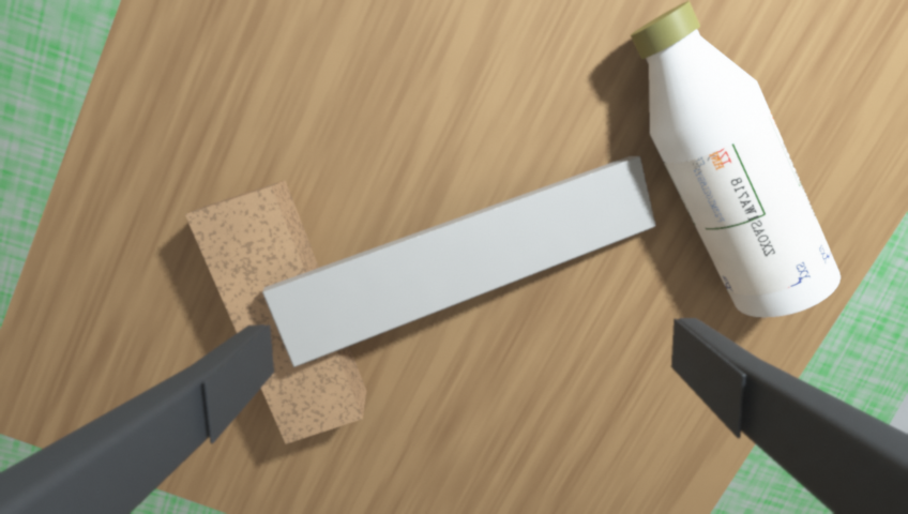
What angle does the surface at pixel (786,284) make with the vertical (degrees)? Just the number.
68
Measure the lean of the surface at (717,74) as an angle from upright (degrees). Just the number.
63
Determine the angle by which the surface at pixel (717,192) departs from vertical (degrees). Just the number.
45
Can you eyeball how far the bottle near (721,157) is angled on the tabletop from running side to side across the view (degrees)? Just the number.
59
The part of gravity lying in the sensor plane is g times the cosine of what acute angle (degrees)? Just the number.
76
